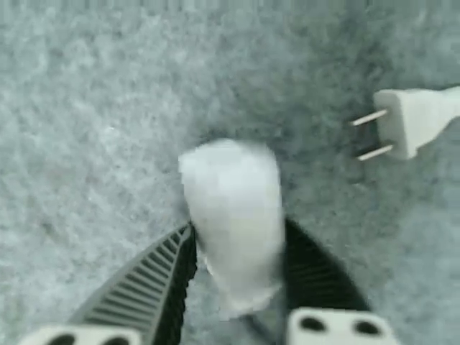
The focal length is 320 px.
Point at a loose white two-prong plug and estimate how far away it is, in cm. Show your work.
Position in the image: (412, 121)
Opposite edges: (404, 89), (407, 159)
Span in pixels = sqrt((407 - 404)^2 + (159 - 89)^2) = 70 px
True span ≈ 2.3 cm
Depth = focal length * true span / span in pixels = 320 * 2.3 / 70 = 10.5 cm
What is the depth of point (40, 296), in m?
0.132
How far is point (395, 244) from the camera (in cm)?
13.7
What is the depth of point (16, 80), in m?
0.105
